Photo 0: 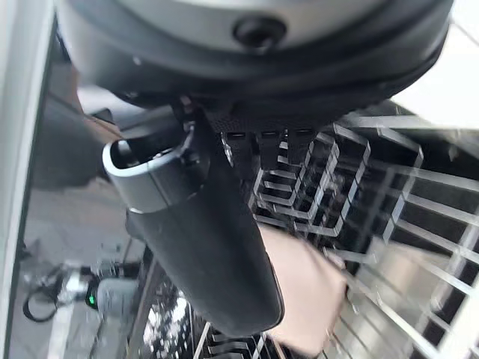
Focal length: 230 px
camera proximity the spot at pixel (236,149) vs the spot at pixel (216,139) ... The spot at pixel (216,139).
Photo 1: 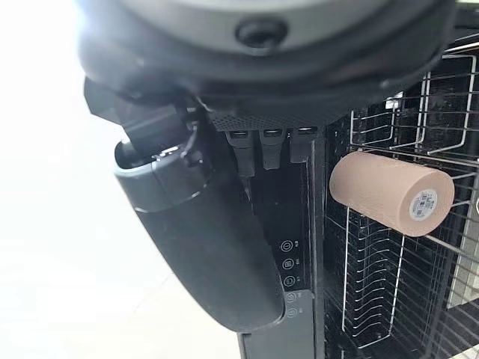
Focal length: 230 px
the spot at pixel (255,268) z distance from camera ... 9 centimeters.
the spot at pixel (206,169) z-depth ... 6 centimeters.
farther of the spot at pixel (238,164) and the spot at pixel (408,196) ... The spot at pixel (408,196).
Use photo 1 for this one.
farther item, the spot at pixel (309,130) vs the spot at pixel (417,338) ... The spot at pixel (417,338).
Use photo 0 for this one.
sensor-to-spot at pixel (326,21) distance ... 4 centimeters.
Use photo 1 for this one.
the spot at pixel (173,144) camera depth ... 6 centimeters.
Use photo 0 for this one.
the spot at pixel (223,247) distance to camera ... 6 centimeters.
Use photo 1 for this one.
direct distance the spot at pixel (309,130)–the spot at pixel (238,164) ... 5 centimeters.
